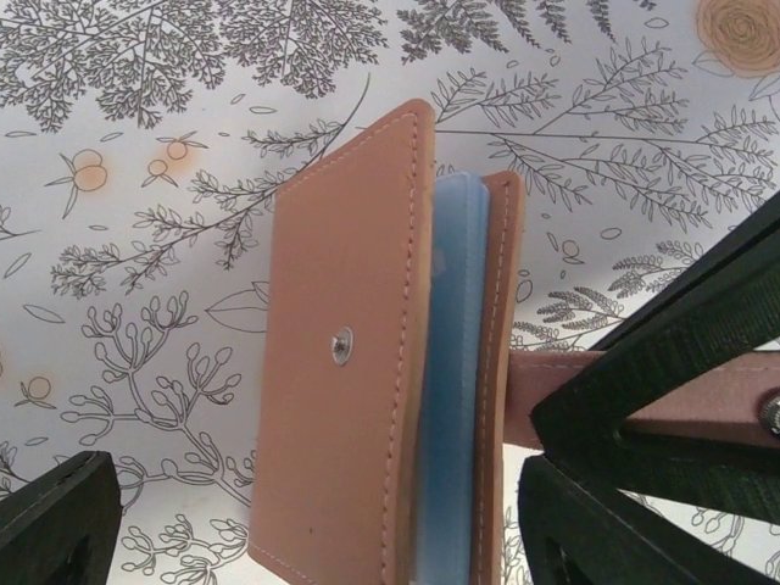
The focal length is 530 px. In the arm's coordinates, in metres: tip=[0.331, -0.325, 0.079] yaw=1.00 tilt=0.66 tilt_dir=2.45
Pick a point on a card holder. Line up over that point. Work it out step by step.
Card holder: at (336, 529)
Where the gripper would land: (312, 465)
Offset right in the image ≈ 0.004 m
Offset up in the image ≈ -0.013 m
Image right, in the arm's axes = (cos(yaw), sin(yaw)) = (cos(1.00), sin(1.00)) = (0.540, 0.841)
Image up, in the arm's axes = (-sin(yaw), cos(yaw)) = (-0.841, 0.540)
Move = offset right × image right + offset up × image up = 0.004 × (0.540, 0.841) + (-0.013) × (-0.841, 0.540) = (0.013, -0.004) m
Target = tip + move = (0.331, -0.325) + (0.013, -0.004) = (0.344, -0.329) m
Distance to move = √(0.013² + (-0.004)²) = 0.014 m
Already lined up (within 0.02 m)? 0.014 < 0.02, so yes
